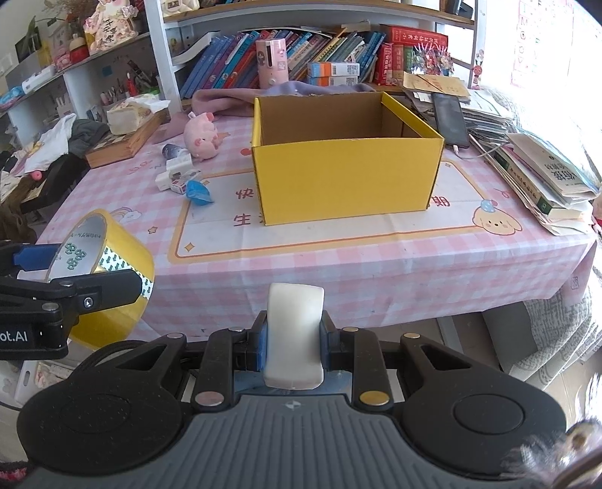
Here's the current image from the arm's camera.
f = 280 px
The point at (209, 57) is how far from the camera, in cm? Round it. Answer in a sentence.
From the viewpoint of this photo, the point at (209, 57) is 67cm away.
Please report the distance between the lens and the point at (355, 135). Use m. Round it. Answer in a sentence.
From the viewpoint of this photo, the point at (355, 135) is 0.49m away.
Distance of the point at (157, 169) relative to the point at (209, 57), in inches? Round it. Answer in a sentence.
The straight-line distance between the point at (209, 57) and the point at (157, 169) is 17in.
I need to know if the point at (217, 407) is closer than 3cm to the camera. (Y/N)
N
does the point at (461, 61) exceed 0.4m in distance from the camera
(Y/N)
Y
